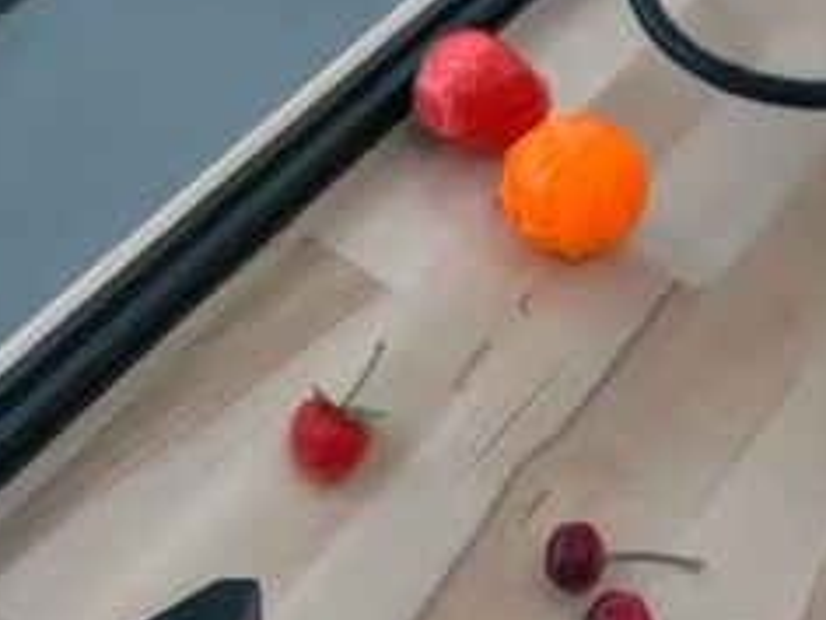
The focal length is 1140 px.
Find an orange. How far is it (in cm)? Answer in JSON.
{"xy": [575, 173], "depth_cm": 39.7}
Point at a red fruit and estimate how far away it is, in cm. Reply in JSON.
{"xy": [484, 92], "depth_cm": 41.5}
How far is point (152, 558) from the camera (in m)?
0.357
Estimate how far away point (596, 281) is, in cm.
41.5
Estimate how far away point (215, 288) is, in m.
0.406
